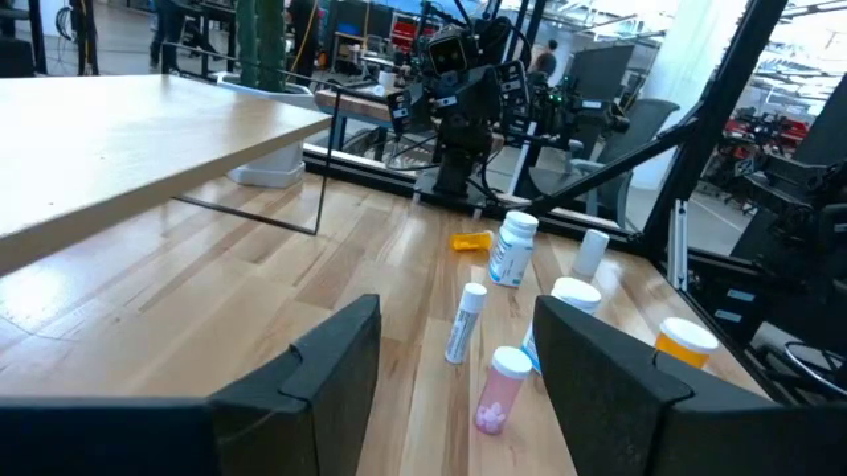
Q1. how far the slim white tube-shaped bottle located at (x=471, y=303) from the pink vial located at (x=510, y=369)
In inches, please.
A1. 2.9 in

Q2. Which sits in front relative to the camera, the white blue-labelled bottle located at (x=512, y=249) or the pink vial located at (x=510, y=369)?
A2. The pink vial

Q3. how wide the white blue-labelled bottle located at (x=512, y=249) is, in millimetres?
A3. 42 mm

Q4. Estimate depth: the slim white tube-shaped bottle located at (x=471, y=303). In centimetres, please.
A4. 34.5 cm

